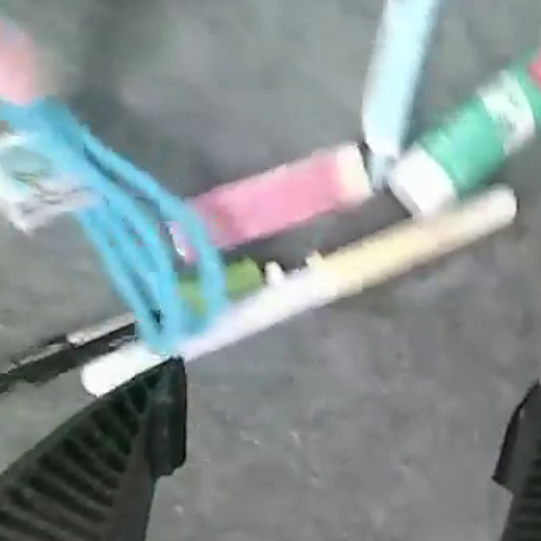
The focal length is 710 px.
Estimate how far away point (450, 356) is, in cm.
23.2
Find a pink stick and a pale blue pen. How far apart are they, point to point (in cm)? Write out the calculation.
Pink stick: at (276, 198), depth ≈ 21.0 cm
Pale blue pen: at (410, 35), depth ≈ 21.5 cm
Difference in the image plane ≈ 6.4 cm
Depth difference = 21.5 - 21.0 = 0.5 cm
Distance = √(difference in the image plane² + depth difference²) = √(6.4² + 0.5²) = 6.4 cm
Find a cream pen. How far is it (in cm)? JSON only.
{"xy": [364, 263], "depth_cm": 21.9}
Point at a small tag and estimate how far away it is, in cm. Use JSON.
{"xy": [21, 177], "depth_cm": 21.5}
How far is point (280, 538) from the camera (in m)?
0.239
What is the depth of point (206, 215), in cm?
21.0
